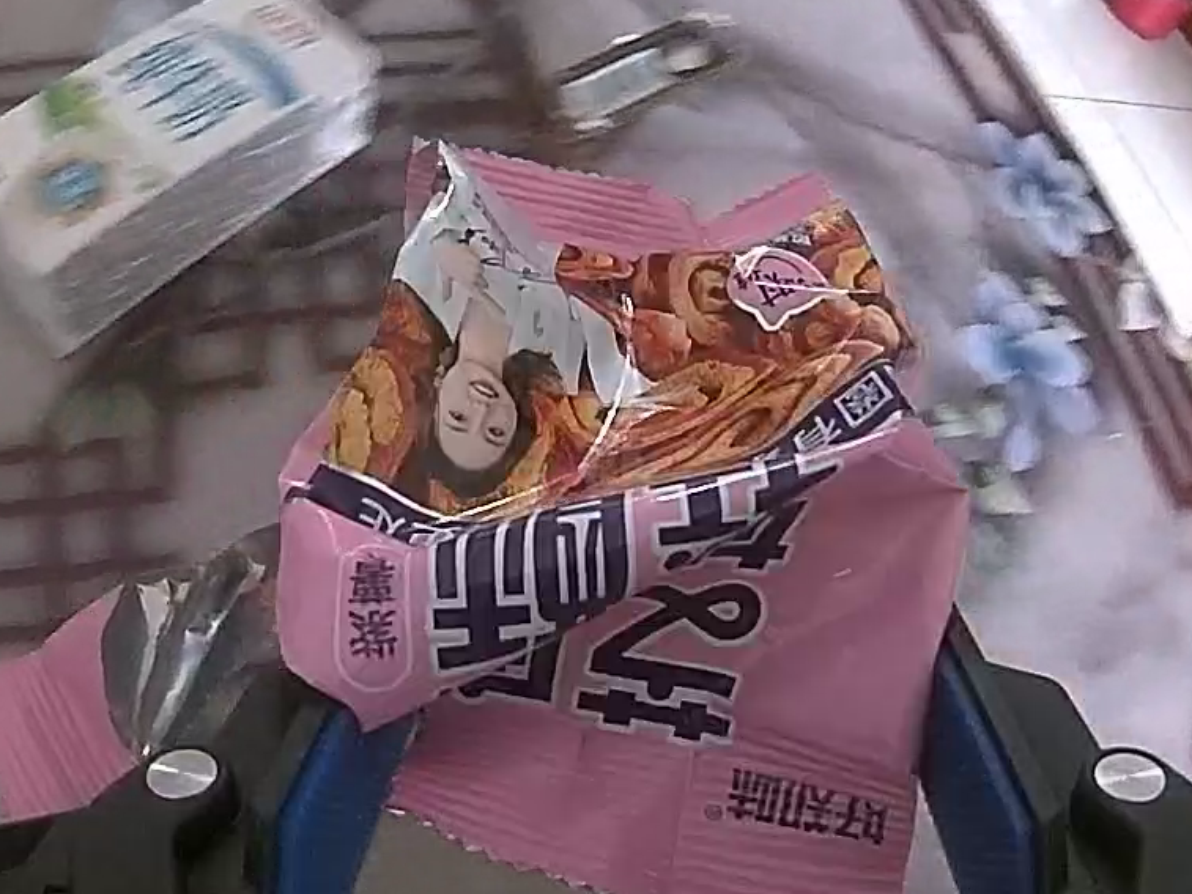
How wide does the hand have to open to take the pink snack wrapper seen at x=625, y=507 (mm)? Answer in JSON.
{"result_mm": 74}
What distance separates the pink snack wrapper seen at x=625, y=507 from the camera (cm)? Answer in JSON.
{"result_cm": 9.4}
